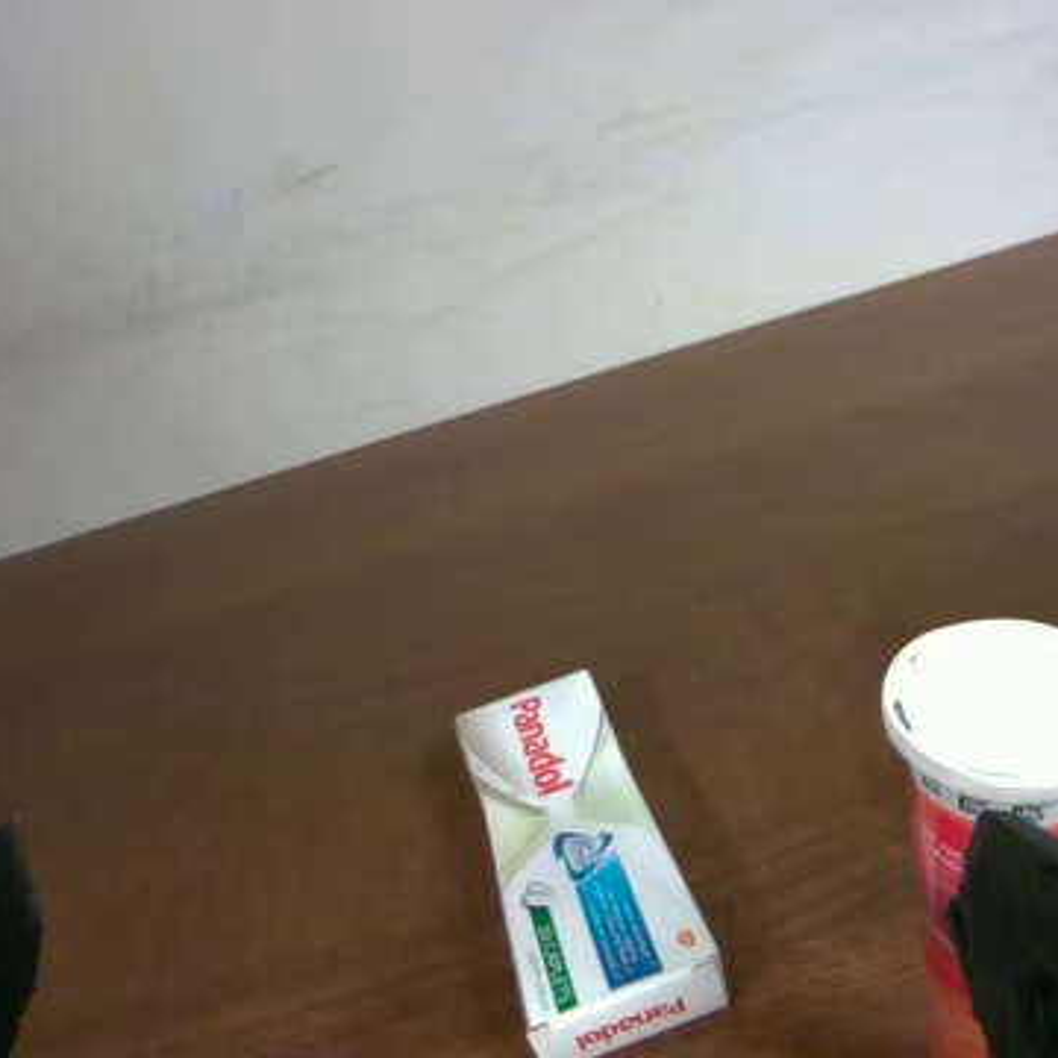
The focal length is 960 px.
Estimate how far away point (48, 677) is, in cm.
49.5
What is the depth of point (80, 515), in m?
0.64
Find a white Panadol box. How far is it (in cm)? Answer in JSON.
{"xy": [609, 938], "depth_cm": 24.7}
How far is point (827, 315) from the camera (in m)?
0.60
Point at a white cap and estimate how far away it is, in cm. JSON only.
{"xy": [1009, 695], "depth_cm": 14.3}
